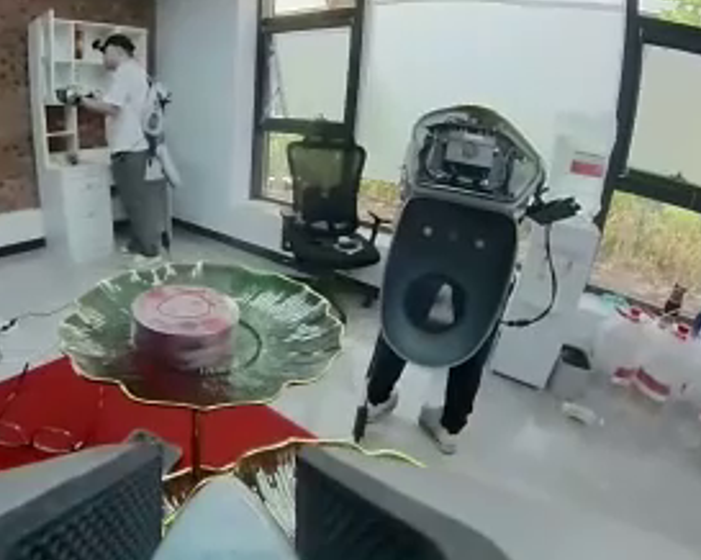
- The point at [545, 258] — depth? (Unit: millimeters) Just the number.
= 1873
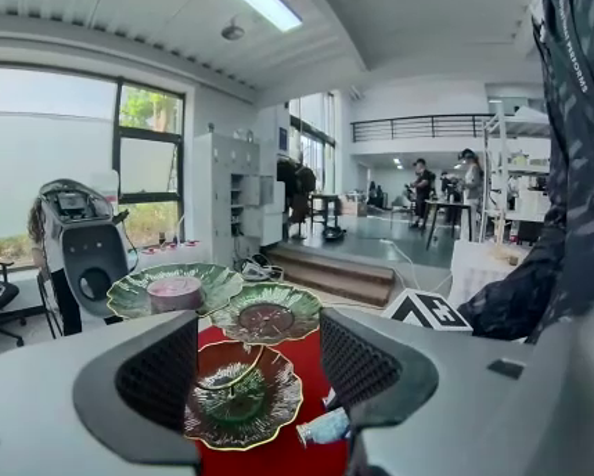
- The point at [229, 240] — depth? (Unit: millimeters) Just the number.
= 2701
